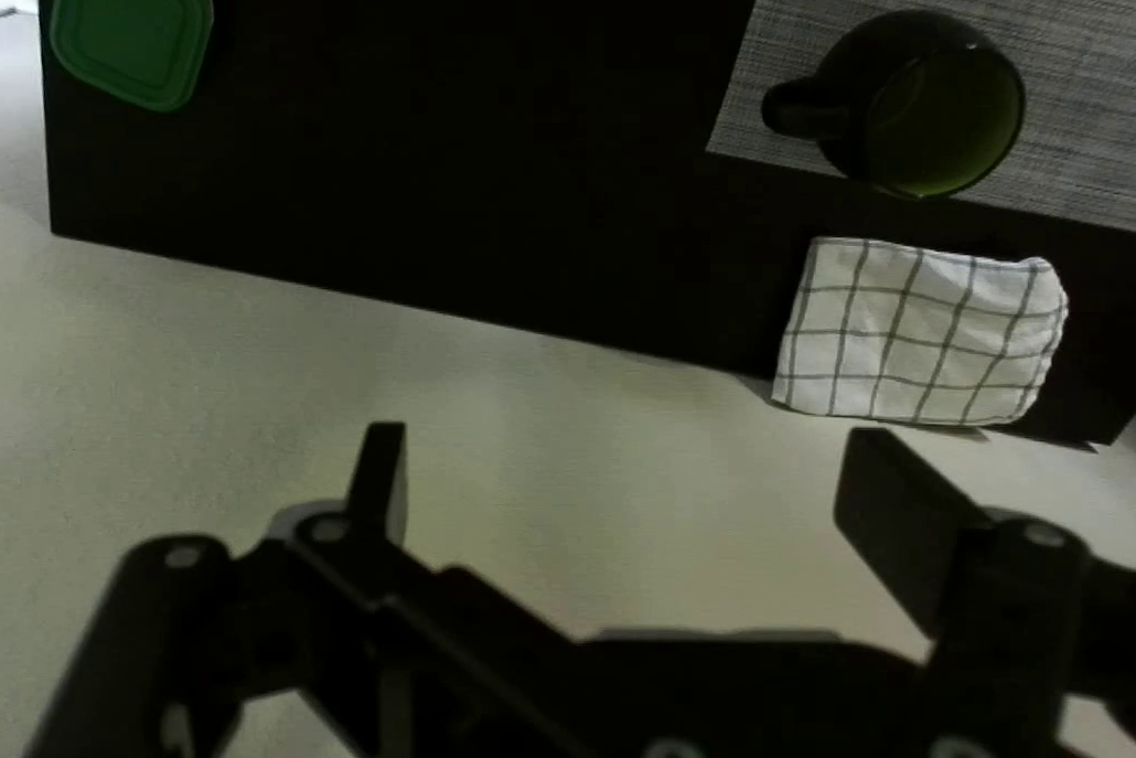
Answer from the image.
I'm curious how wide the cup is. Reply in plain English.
From the image, the width of the cup is estimated at 4.9 inches.
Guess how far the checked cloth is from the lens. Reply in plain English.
The distance between the lens and the checked cloth is 24.6 inches.
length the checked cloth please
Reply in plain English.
The maximum extent of the checked cloth is roughly 8.0 inches.
